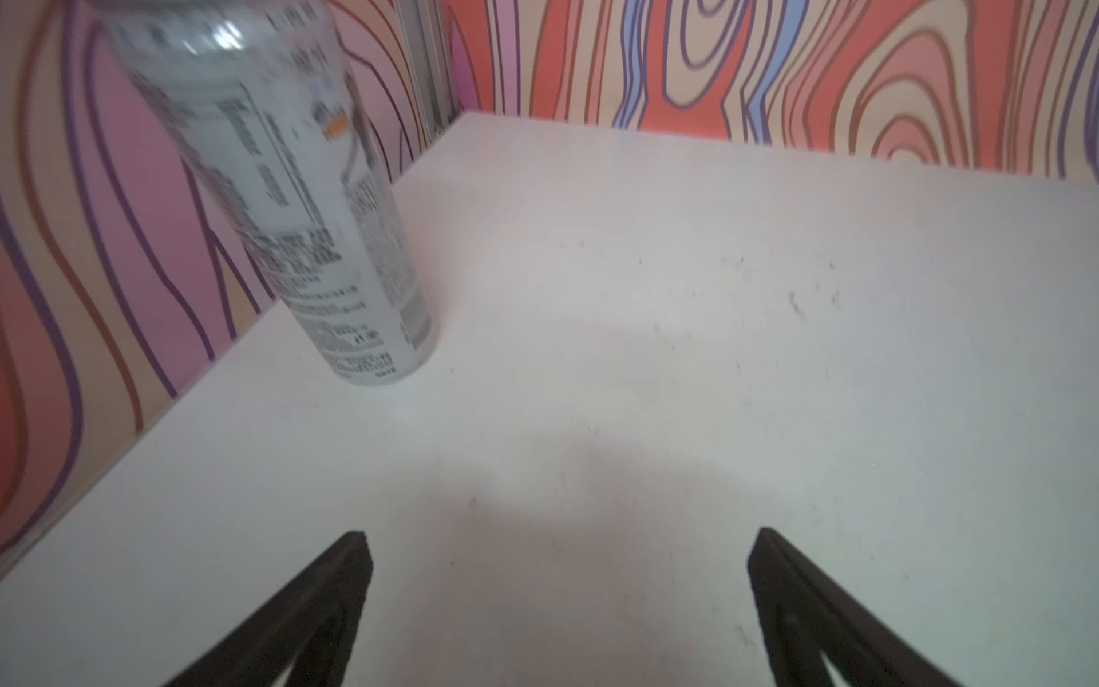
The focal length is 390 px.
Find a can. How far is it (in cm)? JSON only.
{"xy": [238, 70], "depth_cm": 9.8}
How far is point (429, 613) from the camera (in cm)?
13.8
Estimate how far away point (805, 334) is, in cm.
21.5
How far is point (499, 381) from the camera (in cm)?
19.9
